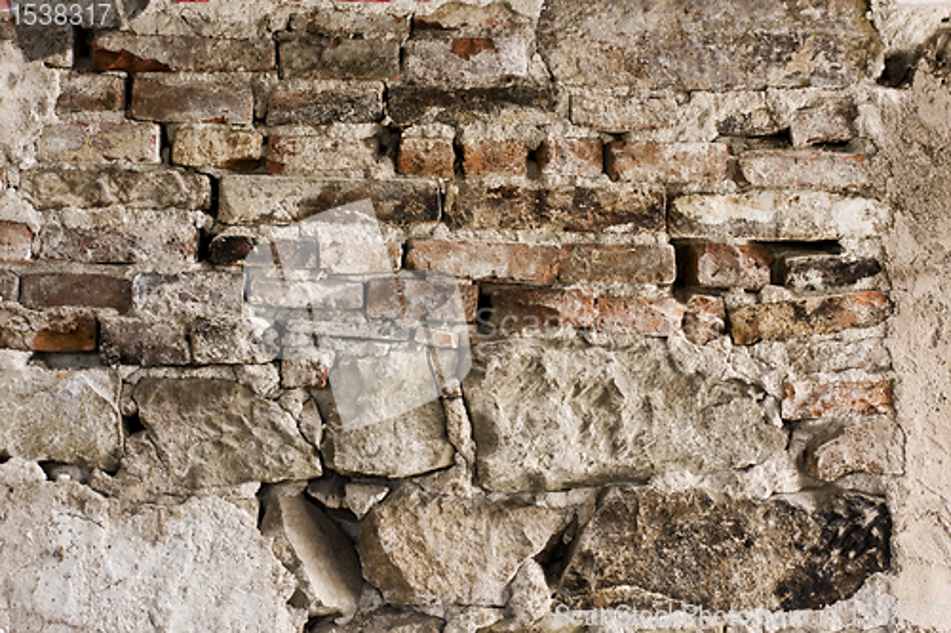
**So how far away from us is the rough stone near (725,554) in this picture in centimetres? Leave out the unit.**
130

**How far is the pale brick near (116,189) from me, looking through this camera in centimetres? Leave out the unit.**
128

**What's the camera's distance to the weathered brick near (776,217) in centimetres? Leave out the unit.**
133

**what is distance of the red brick near (179,54) to the camera
Report lengths in centimetres. Leave out the unit.**
129

**camera to the point at (510,118) distance pls
Report lengths in centimetres. Leave out the unit.**
131

**Estimate the distance between the camera and the point at (508,289). Report lengths in centimetres. Leave out the unit.**
130

**What's the distance to the point at (679,384) from the camera position in centimetres? Leave out the unit.**
131

